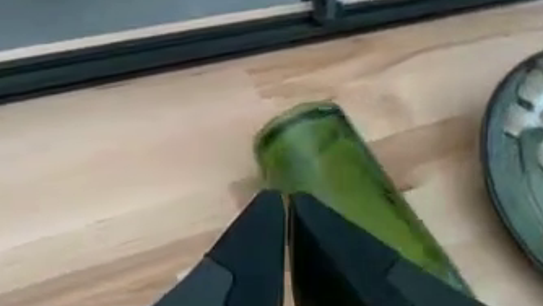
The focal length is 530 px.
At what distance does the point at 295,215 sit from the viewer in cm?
9.4

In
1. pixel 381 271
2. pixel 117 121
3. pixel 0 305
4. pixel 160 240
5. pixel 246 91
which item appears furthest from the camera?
pixel 246 91

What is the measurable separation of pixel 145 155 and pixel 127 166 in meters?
0.014

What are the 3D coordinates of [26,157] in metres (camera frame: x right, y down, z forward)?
(-0.152, 0.003, 0.319)

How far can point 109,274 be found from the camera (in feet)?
0.977

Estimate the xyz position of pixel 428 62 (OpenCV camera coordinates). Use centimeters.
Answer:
(13.4, -7.8, 45.6)

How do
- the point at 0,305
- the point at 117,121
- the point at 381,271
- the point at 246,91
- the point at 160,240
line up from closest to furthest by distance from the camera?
the point at 381,271 < the point at 0,305 < the point at 160,240 < the point at 117,121 < the point at 246,91

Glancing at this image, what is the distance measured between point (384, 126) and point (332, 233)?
1.094 ft

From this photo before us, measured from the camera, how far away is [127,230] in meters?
0.313

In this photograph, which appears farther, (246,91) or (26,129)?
(246,91)

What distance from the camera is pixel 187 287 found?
6.6cm

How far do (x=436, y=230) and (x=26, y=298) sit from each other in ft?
0.863

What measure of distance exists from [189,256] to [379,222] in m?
0.113

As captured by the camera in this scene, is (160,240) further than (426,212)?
No

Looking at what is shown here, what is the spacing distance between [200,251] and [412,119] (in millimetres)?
201

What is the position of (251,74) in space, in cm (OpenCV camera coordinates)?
(-1.6, -6.0, 39.8)

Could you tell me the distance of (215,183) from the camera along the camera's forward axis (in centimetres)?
34.4

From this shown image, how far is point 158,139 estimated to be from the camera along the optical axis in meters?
0.349

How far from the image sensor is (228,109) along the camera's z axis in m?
0.376

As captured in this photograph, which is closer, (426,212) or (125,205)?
(125,205)

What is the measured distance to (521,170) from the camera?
0.396 meters

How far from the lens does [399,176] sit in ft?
1.269

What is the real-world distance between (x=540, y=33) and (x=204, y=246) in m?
0.402
